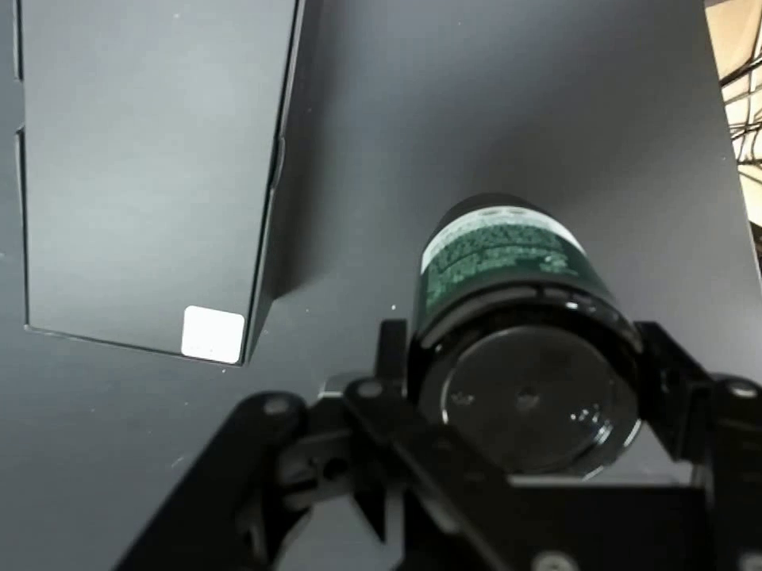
I need the width of the white sticker.
About 2.8 cm.

depth of the white sticker
About 27.2 cm.

